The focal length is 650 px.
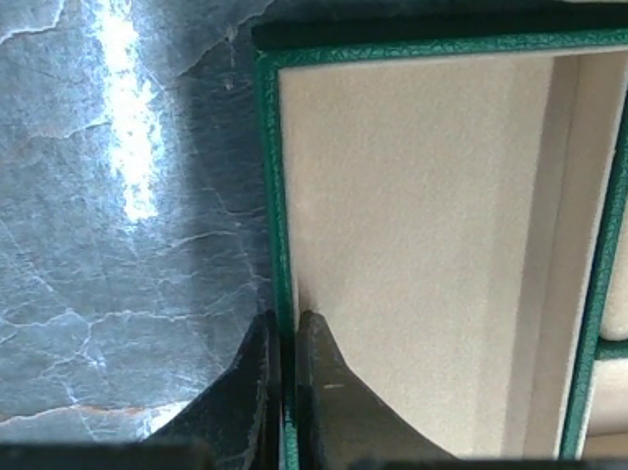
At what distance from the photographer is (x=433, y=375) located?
0.16 m

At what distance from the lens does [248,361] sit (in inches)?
4.44

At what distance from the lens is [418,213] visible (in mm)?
137

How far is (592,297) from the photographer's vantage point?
0.14 metres

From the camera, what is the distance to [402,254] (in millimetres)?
141

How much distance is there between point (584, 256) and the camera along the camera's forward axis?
0.13m

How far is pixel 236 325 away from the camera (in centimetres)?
15.4

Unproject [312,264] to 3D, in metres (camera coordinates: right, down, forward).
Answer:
(0.000, 0.006, 0.140)

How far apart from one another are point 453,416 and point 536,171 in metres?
0.07

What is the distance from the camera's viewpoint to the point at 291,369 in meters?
0.11

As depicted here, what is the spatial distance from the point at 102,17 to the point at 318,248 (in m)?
0.06

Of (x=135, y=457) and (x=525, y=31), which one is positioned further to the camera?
(x=525, y=31)

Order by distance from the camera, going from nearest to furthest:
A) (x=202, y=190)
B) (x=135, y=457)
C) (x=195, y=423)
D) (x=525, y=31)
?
(x=135, y=457) → (x=195, y=423) → (x=525, y=31) → (x=202, y=190)

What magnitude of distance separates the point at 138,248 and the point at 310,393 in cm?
6.4

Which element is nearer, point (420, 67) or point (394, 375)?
point (420, 67)

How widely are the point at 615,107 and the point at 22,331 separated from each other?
0.14 meters

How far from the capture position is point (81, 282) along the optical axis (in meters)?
0.15

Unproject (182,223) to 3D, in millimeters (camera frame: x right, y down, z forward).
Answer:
(-29, -2, 142)

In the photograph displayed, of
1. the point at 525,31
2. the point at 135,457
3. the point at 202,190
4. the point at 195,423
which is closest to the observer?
the point at 135,457

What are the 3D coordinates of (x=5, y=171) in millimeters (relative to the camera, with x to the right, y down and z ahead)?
(-64, -13, 133)

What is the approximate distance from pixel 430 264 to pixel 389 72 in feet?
0.14

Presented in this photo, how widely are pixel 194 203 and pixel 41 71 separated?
40 millimetres
